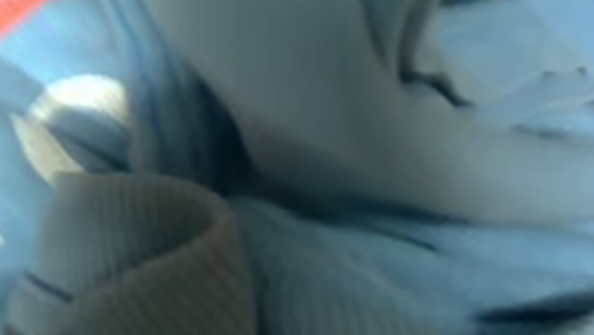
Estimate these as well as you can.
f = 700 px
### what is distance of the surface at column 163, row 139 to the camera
0.122m

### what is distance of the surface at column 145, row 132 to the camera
0.122m

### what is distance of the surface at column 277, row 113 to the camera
0.115m

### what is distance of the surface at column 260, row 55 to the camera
0.113m

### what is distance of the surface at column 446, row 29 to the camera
0.151m

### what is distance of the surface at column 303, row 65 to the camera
0.115m

